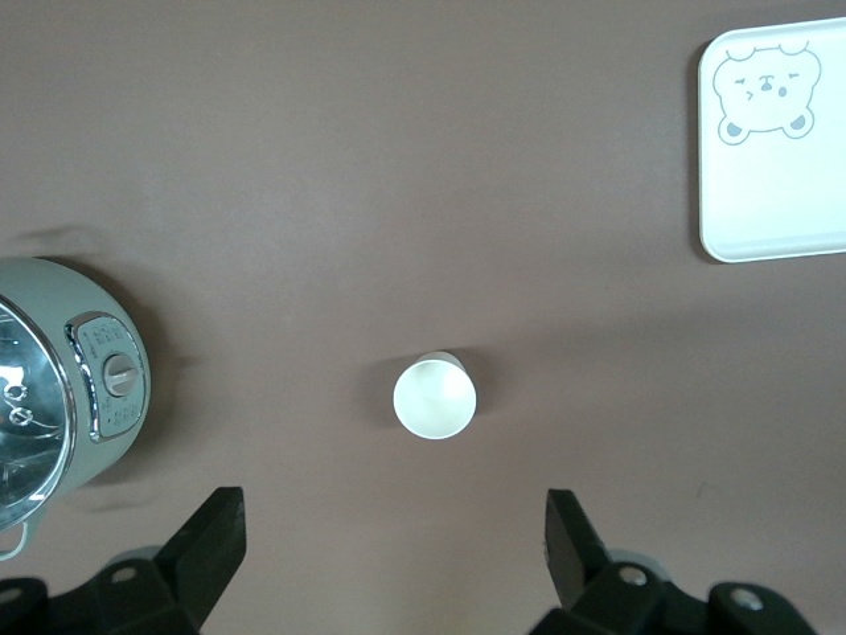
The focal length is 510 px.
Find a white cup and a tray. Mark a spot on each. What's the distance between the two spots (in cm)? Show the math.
White cup: pixel (432, 393), depth ≈ 51.0 cm
Tray: pixel (771, 80), depth ≈ 49.7 cm
Difference across the image ≈ 45.2 cm
Depth difference = 51.0 − 49.7 = 1.3 cm
Straight-line distance = √(difference across the image² + depth difference²) = √(45.2² + 1.3²) = 45.2 cm
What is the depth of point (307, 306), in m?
0.552
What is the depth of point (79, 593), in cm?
10.4
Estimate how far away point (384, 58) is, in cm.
50.7
